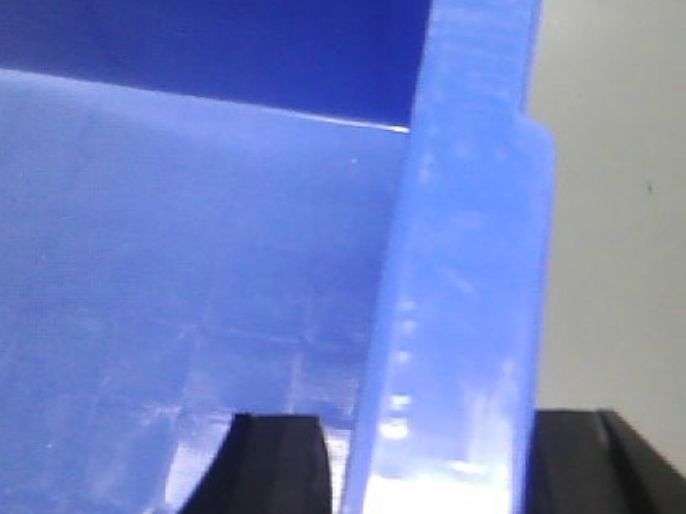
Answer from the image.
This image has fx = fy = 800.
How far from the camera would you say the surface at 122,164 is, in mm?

313 mm.

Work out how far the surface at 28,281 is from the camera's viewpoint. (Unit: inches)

11.7 in.

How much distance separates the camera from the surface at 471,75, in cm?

12.4 cm.

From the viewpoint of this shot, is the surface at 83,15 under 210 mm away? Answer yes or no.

No.

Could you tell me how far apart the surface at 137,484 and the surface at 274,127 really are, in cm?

13.8 cm.

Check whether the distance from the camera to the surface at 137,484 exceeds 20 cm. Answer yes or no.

Yes.

